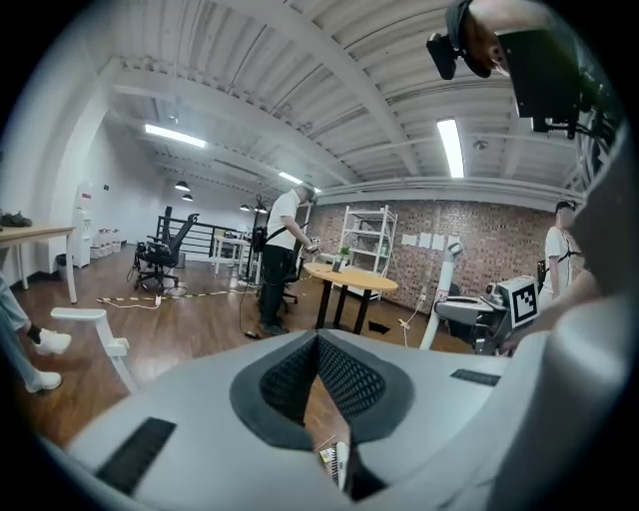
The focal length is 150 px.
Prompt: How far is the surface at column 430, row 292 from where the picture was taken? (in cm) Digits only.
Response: 308.5

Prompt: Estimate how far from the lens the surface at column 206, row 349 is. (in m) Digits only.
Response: 1.051

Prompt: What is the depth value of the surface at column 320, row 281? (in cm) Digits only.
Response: 462.3

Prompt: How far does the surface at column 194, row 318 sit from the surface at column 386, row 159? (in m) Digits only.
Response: 4.604

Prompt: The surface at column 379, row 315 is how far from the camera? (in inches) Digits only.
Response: 110.1

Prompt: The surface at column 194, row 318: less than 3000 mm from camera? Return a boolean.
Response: True

